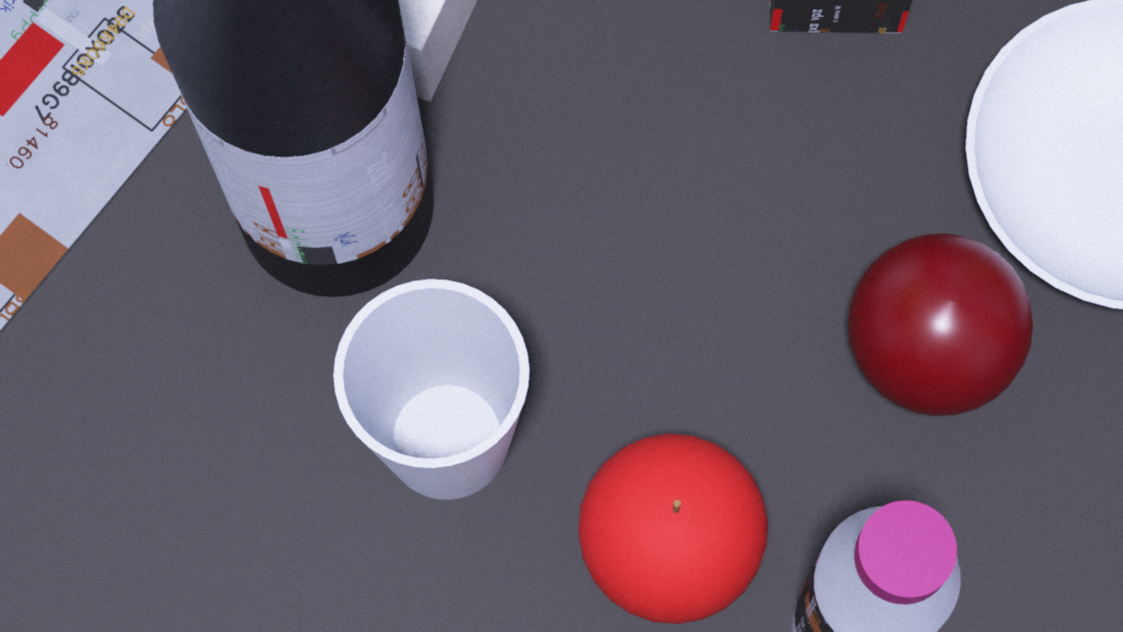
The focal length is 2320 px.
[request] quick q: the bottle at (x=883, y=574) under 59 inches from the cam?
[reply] yes
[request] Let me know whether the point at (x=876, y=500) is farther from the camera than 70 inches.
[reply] no
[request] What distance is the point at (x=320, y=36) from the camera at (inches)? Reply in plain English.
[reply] From where the picture was taken, the point at (x=320, y=36) is about 27.3 inches away.
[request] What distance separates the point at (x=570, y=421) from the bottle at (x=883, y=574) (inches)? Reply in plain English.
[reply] From the point at (x=570, y=421) to the bottle at (x=883, y=574) it is 7.7 inches.
